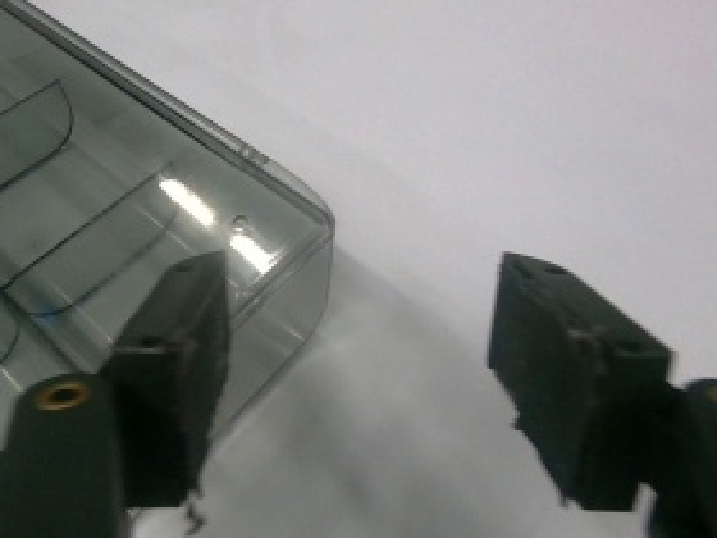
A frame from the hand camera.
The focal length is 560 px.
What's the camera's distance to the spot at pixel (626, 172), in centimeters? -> 21.0 centimeters
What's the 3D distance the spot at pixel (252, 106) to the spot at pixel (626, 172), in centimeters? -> 14.1 centimeters
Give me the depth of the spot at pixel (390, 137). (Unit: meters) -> 0.212 meters
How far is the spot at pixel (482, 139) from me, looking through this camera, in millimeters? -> 215 millimeters
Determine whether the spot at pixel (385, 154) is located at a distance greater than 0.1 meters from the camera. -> yes
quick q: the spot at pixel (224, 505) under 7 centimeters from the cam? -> no
